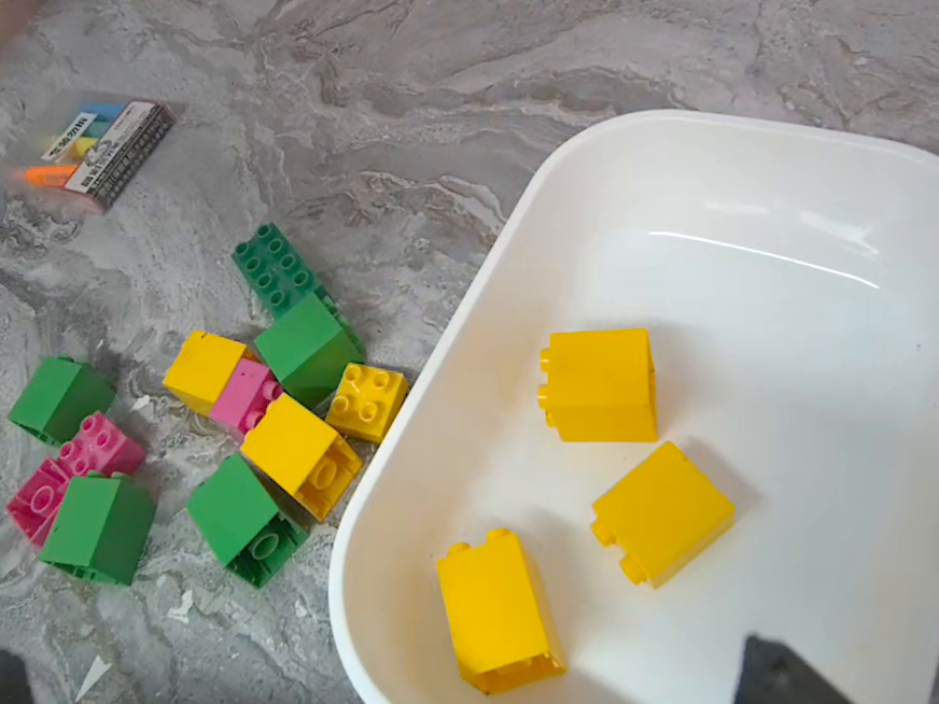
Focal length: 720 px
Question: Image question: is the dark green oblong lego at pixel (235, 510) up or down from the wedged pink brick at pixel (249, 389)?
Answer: down

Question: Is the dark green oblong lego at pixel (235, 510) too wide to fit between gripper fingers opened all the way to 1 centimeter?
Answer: yes

